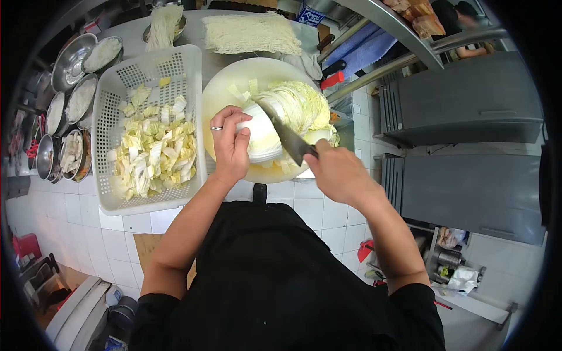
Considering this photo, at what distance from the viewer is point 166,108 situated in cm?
42.3

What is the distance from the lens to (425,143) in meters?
1.58

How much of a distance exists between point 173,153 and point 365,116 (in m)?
1.77

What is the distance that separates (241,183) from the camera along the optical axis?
1.25m

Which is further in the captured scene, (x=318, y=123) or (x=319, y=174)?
(x=318, y=123)

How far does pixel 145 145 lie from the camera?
0.39m

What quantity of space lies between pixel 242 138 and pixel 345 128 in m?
0.82

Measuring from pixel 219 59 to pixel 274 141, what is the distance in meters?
0.40

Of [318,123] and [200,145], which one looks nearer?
[200,145]

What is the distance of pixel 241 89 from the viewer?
0.41m

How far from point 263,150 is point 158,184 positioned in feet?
1.00

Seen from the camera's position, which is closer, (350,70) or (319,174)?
(319,174)

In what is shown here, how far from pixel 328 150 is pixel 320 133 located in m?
0.22

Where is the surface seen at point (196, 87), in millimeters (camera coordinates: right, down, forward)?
(-198, -239, 357)

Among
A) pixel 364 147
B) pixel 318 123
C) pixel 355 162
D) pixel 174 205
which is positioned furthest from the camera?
pixel 364 147

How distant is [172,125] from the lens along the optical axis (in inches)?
17.15

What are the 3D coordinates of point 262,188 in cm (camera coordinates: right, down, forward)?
(-11.6, 1.8, 131.9)

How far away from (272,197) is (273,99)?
1051 millimetres

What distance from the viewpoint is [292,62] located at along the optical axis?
507 millimetres

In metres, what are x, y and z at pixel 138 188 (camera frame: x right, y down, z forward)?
(-0.364, 0.007, 0.364)

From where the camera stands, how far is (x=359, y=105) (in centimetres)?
155.9

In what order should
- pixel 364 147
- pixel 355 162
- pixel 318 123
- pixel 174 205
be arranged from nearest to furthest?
pixel 355 162
pixel 174 205
pixel 318 123
pixel 364 147

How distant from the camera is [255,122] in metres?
0.32
